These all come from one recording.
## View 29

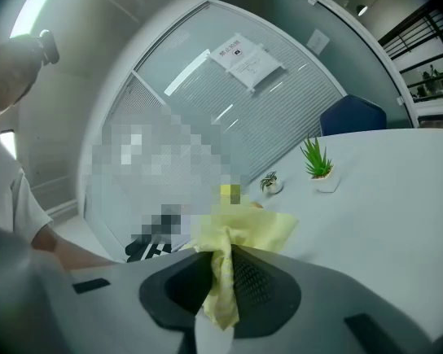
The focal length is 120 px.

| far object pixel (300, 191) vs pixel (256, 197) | pixel (256, 197) |
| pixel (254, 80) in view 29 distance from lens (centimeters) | 74.9 |
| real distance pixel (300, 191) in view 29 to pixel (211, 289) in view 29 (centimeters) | 34.5 |
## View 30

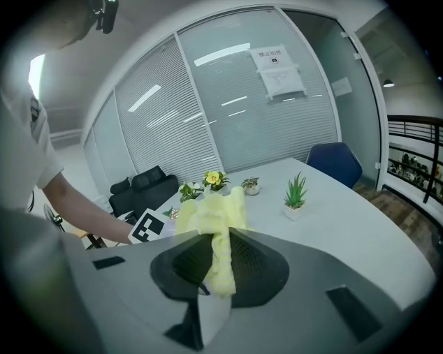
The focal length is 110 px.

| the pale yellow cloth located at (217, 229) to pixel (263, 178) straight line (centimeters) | 55.5 |
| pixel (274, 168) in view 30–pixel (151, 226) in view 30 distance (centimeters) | 71.9 |
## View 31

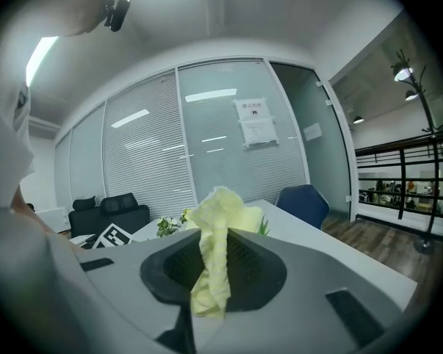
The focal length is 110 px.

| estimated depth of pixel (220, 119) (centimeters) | 98.6 |
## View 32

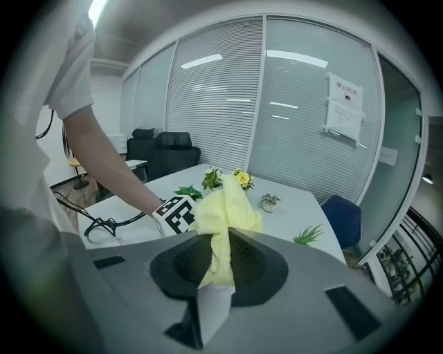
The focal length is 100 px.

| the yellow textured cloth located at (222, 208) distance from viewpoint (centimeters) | 11.0 |
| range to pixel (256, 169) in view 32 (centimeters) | 87.7 |
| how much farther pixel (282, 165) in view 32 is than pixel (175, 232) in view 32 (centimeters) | 62.3 |
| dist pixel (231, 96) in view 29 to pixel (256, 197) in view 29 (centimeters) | 74.6 |
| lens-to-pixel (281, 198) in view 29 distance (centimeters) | 37.9 |
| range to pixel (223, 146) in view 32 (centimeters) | 94.5 |
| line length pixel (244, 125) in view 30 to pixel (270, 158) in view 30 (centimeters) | 34.9 |
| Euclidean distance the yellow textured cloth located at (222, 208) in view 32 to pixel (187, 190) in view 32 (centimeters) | 31.7 |
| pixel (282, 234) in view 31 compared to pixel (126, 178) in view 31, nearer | pixel (282, 234) in view 31 |
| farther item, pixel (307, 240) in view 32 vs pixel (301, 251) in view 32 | pixel (307, 240) in view 32 |
